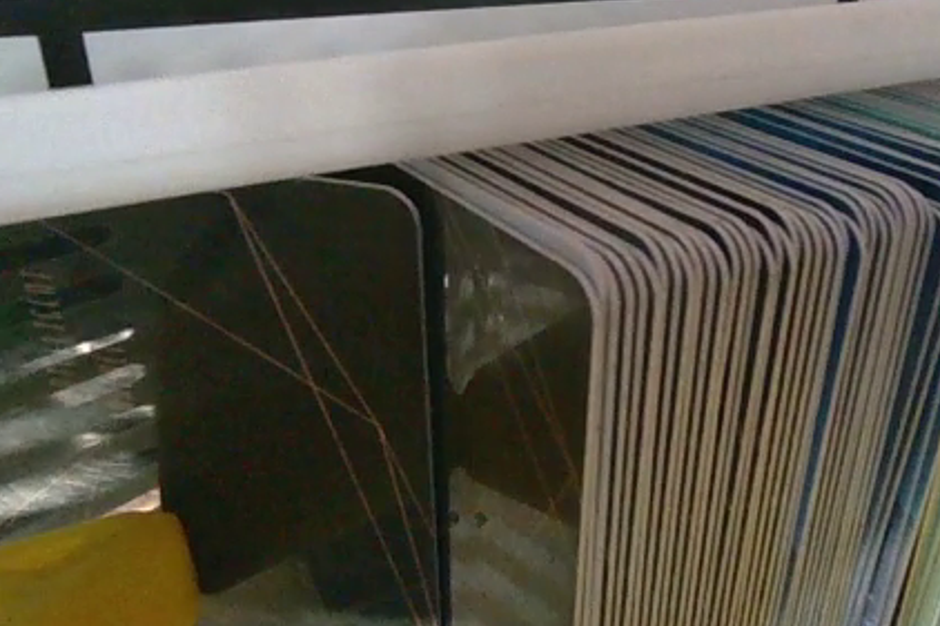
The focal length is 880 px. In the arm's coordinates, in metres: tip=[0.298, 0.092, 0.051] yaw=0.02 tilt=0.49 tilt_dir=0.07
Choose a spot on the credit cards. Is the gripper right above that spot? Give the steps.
Credit cards: at (780, 417)
Where the gripper would land: (618, 550)
Gap right in the image ≈ 0.005 m
Gap up in the image ≈ 0.028 m
Image right, in the arm's axes = (cos(yaw), sin(yaw)) = (cos(0.02), sin(0.02)) = (1.000, 0.020)
Image up, in the arm's axes = (-sin(yaw), cos(yaw)) = (-0.020, 1.000)
Move = gap right × image right + gap up × image up = 0.005 × (1.000, 0.020) + 0.028 × (-0.020, 1.000) = (0.004, 0.028) m
New position = tip + move = (0.298, 0.092) + (0.004, 0.028) = (0.302, 0.120) m
Length of the move = √(0.004² + 0.028²) = 0.028 m
Lined up (within 0.02 m)? 0.028 ≥ 0.02, so no
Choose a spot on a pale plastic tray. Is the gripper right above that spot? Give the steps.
Pale plastic tray: at (555, 81)
Where the gripper would land: (618, 550)
Gap right in the image ≈ -0.006 m
Gap up in the image ≈ 0.052 m
Image right, in the arm's axes = (cos(yaw), sin(yaw)) = (cos(0.02), sin(0.02)) = (1.000, 0.020)
Image up, in the arm's axes = (-sin(yaw), cos(yaw)) = (-0.020, 1.000)
Move = gap right × image right + gap up × image up = -0.006 × (1.000, 0.020) + 0.052 × (-0.020, 1.000) = (-0.007, 0.052) m
New position = tip + move = (0.298, 0.092) + (-0.007, 0.052) = (0.291, 0.144) m
Length of the move = √((-0.007)² + 0.052²) = 0.052 m
Lined up (within 0.02 m)? 0.052 ≥ 0.02, so no
